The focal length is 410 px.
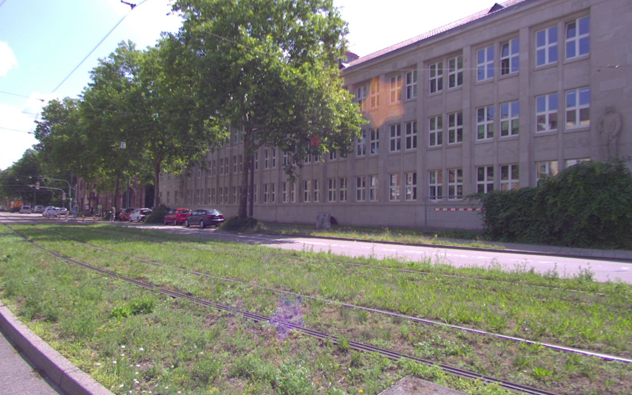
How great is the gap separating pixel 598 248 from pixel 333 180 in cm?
2150

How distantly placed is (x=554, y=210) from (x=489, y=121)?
9644mm

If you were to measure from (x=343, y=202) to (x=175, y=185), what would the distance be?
35356mm

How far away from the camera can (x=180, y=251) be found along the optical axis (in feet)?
38.7

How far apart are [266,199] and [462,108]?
22.3 m

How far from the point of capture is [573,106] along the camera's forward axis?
83.5 feet

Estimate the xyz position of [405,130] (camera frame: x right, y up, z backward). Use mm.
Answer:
(6243, 4614, -29398)

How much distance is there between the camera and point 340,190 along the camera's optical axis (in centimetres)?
3427

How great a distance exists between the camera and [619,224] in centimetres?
1533

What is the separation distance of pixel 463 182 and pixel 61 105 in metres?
63.5

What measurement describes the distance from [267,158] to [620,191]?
3158 centimetres

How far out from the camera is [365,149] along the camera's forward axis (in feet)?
112

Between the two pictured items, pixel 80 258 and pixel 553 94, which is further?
pixel 553 94

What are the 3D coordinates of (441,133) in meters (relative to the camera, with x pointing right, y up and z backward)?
(8.79, 4.37, -29.51)

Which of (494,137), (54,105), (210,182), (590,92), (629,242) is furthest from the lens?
(54,105)

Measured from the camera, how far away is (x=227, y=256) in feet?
35.2

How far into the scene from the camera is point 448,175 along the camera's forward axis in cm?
2683

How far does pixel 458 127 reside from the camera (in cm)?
2637

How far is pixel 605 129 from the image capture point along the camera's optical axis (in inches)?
787

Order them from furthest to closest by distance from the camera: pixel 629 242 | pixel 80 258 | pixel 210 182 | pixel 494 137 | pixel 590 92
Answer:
pixel 210 182 > pixel 494 137 > pixel 590 92 > pixel 629 242 > pixel 80 258

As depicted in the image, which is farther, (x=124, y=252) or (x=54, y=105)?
(x=54, y=105)

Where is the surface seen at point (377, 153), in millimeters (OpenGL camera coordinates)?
(4619, 3240, -31462)

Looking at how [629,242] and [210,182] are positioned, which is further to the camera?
[210,182]
